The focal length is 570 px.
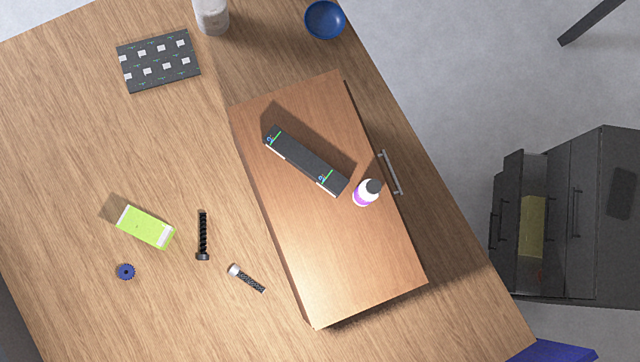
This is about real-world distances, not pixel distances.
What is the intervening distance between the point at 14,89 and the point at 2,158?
18.6 cm

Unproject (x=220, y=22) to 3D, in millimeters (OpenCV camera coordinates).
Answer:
(-263, -417, 1505)

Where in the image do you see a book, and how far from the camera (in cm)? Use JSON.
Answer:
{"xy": [158, 61], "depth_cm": 153.7}

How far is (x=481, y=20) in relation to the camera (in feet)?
8.879

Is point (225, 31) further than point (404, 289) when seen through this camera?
Yes

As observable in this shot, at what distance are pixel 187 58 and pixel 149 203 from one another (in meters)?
0.403

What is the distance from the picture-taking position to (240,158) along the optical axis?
152.0 centimetres

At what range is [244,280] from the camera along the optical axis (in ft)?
4.759

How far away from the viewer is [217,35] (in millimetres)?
1575

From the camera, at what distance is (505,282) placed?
2062 millimetres

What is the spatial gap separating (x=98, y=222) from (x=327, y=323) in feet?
2.187

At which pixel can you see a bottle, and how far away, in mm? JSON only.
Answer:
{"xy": [367, 191], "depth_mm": 1125}

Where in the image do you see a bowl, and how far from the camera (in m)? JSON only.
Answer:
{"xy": [324, 19], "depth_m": 1.611}

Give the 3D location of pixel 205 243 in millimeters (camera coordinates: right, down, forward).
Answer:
(-290, 158, 1455)

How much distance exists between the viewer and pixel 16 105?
1.490 metres

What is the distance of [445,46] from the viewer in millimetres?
2666

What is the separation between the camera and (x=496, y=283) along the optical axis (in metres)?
1.531

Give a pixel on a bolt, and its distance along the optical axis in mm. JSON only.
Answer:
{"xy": [238, 273], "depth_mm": 1448}

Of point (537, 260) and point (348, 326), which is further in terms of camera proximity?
point (537, 260)

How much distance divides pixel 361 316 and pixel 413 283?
0.995ft

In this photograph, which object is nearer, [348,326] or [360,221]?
[360,221]
